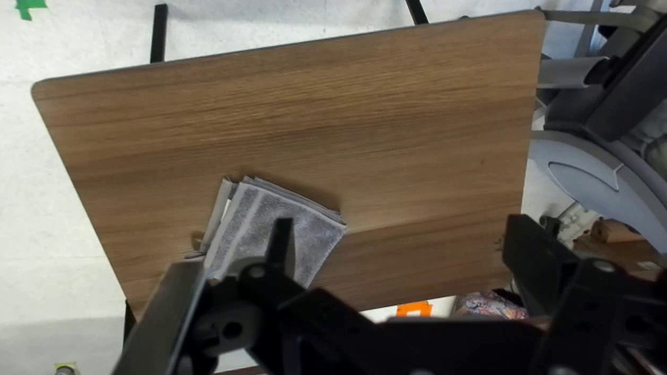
### Need depth of the point at x=44, y=138 from the camera. [millimetres] Roughly is fine. Number only.
1256

### Report the depth value at the grey towel located at x=263, y=212. [millimetres] Roughly is fine. Number only.
549

### Next, the distance between the brown desk located at x=393, y=130 and the point at x=582, y=114. [millimetres] Roughly is fine. Number only.
422

### How far off is the brown desk located at x=393, y=130 from whoever took this picture in millimetres? Roughly is fine. Number only.
526

